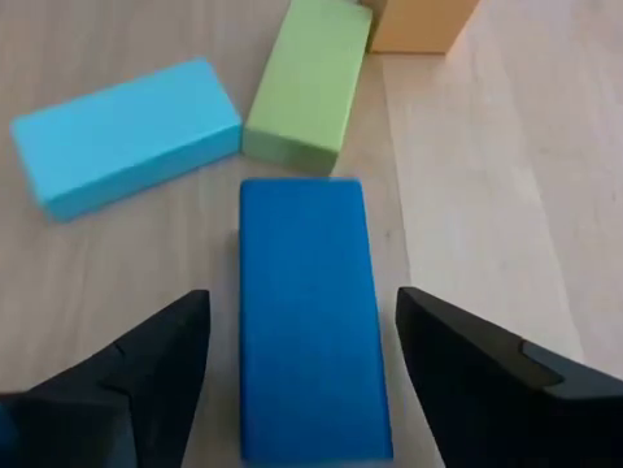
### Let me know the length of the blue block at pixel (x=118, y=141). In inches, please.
2.4

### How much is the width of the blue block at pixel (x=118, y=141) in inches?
1.3

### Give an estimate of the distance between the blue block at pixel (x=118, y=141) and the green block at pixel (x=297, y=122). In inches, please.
2.1

